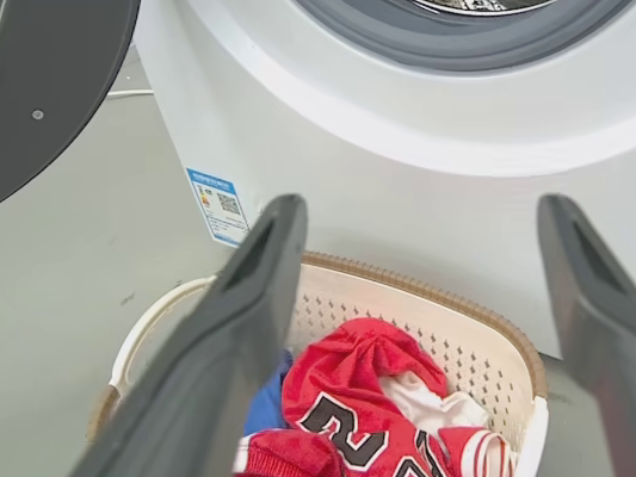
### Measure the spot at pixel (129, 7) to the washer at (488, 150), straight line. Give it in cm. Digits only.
29.9

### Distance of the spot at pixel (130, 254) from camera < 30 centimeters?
No

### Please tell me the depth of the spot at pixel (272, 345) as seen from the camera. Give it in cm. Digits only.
9.4

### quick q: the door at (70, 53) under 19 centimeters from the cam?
No

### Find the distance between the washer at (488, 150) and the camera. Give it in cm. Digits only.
44.1

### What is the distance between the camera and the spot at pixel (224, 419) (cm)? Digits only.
8.0

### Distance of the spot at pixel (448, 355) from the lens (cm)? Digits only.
51.4

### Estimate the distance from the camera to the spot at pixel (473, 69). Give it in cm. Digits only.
40.8

